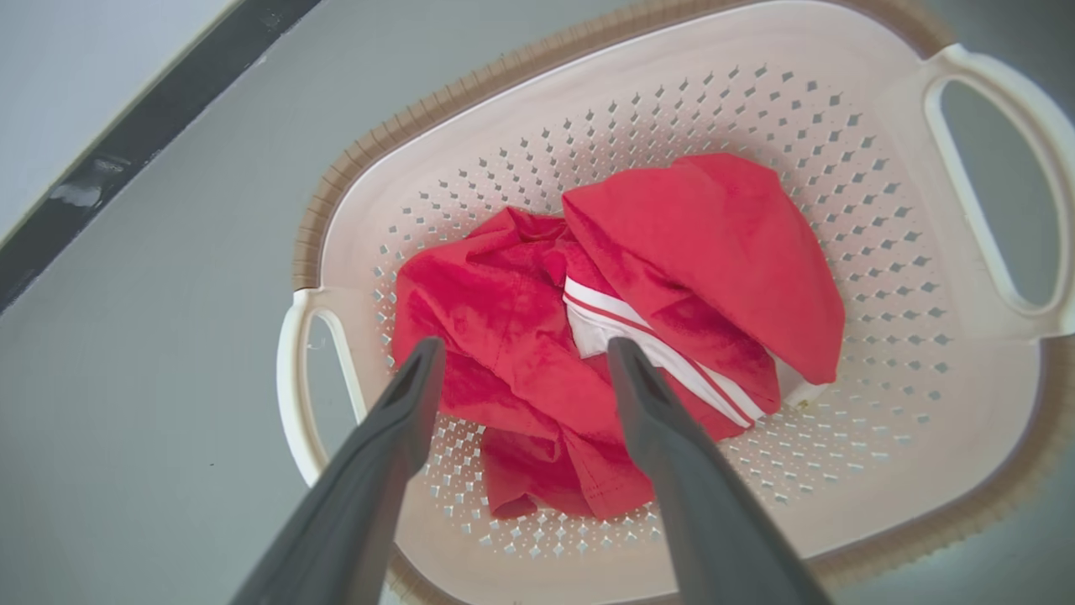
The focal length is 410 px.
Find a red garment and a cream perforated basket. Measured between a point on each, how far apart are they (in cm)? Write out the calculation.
Red garment: pixel (684, 240), depth: about 19.1 cm
Cream perforated basket: pixel (793, 82), depth: about 17.7 cm
Difference in the image plane: about 8.1 cm
Depth difference = 19.1 - 17.7 = 1.4 cm
Total distance = sqrt(difference in the image plane^2 + depth difference^2) = sqrt(8.1^2 + 1.4^2) = 8.2 cm
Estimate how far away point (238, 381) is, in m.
0.34
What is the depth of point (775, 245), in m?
0.19
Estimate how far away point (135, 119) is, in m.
0.36
